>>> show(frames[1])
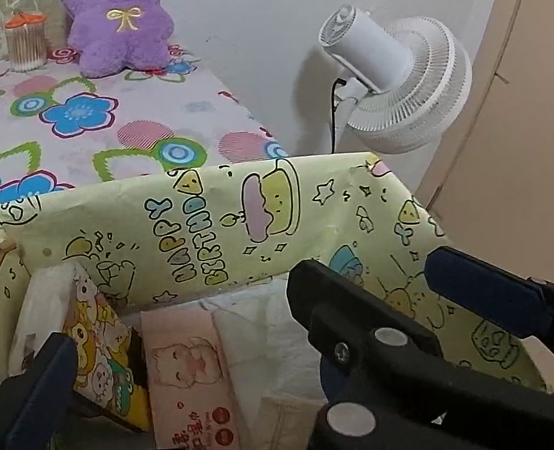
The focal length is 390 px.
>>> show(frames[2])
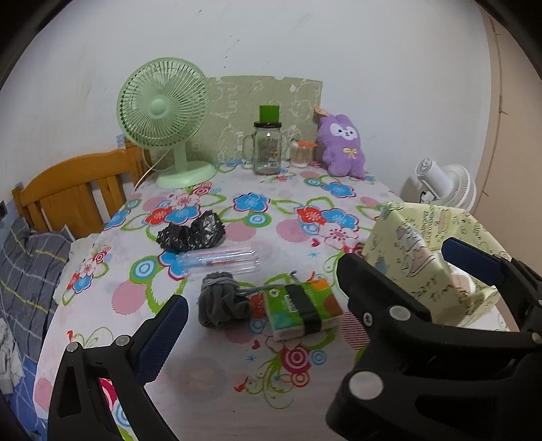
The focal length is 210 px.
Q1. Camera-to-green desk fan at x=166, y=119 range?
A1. 338 millimetres.

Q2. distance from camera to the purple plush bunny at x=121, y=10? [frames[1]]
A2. Close to 391 millimetres.

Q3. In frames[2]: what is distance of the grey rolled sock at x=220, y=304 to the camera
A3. The grey rolled sock at x=220, y=304 sits about 188 millimetres away.

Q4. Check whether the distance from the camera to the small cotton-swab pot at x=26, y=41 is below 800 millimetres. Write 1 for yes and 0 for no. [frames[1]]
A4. 1

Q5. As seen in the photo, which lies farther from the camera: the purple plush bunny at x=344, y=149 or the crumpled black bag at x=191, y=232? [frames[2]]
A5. The purple plush bunny is more distant.

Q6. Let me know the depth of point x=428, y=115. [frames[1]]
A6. Point x=428, y=115 sits about 585 millimetres away.

